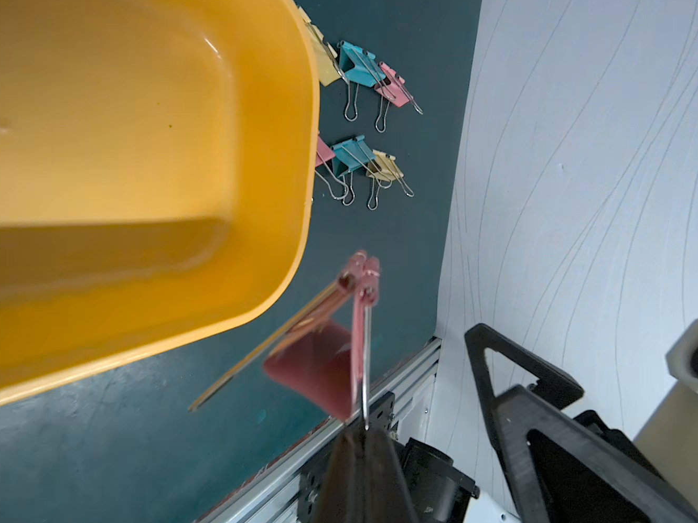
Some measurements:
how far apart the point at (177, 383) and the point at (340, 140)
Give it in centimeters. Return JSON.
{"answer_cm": 22.5}
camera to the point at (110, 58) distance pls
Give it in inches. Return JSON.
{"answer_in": 6.7}
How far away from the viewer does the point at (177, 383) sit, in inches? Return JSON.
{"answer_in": 9.6}
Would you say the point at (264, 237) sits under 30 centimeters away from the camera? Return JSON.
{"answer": true}
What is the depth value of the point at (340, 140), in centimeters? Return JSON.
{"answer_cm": 32.4}
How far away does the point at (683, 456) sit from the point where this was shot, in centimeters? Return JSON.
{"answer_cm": 17.0}
